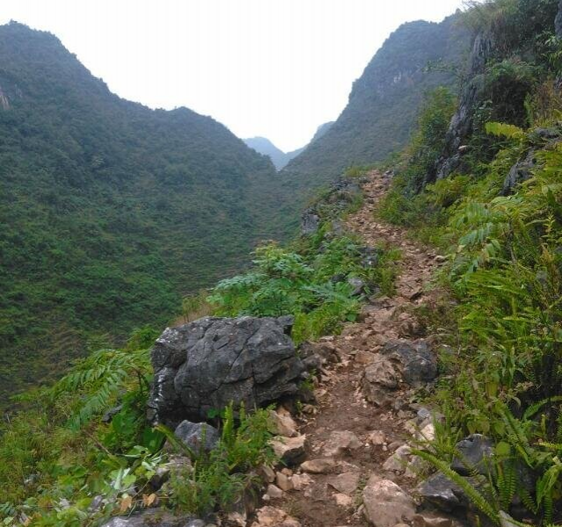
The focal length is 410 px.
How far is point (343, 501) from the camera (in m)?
2.25
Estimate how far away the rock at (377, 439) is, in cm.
277.7
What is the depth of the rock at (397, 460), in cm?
245.5
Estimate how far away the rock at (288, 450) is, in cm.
261.1
